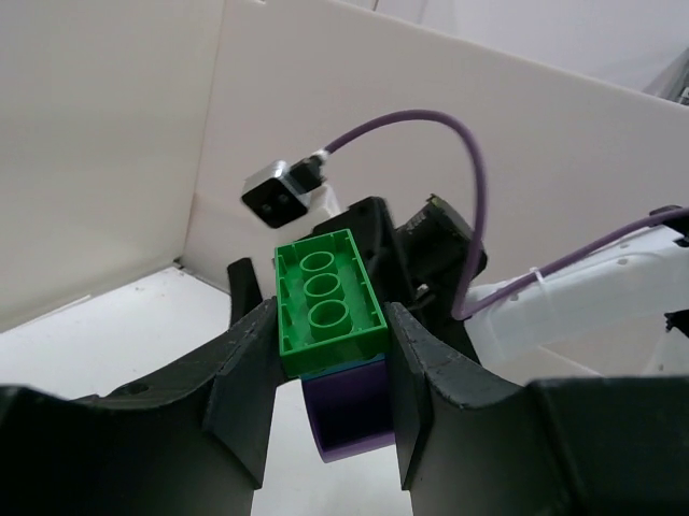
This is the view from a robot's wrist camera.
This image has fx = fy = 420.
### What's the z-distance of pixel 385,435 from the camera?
around 15.2 centimeters

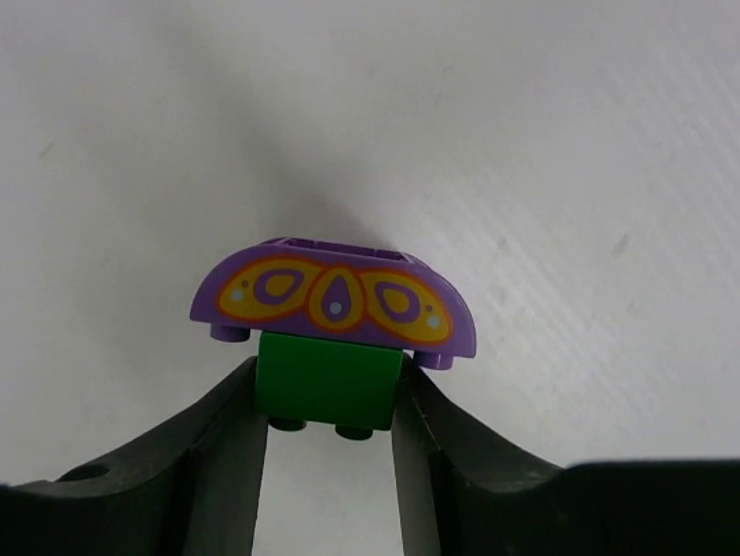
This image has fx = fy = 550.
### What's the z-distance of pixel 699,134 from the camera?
around 16.7 centimeters

